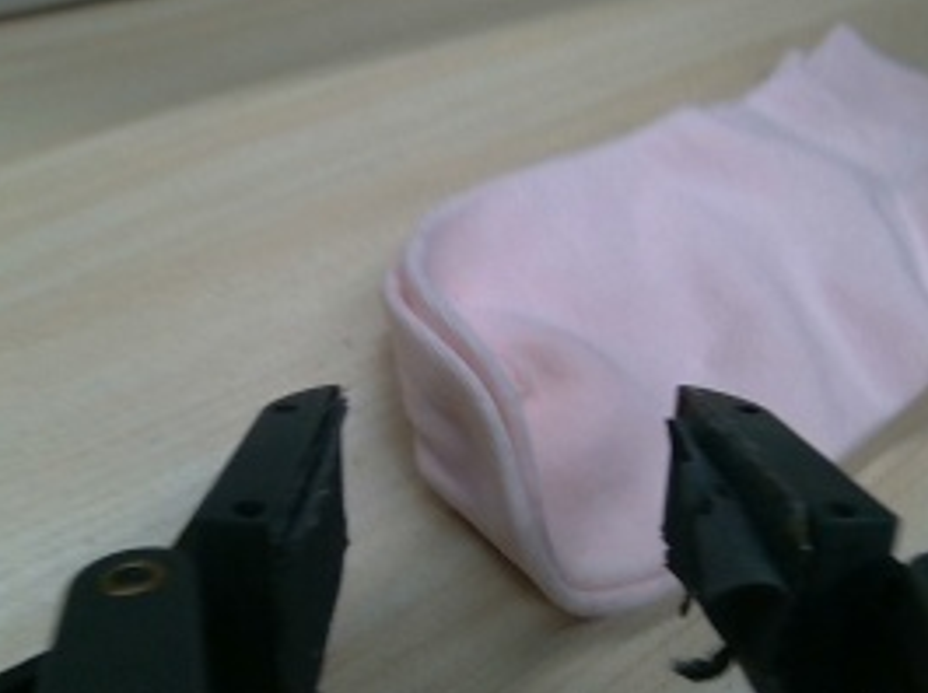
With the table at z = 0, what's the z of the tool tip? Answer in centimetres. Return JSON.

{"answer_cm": 2.0}

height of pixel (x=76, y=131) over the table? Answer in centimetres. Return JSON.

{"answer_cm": 0.0}

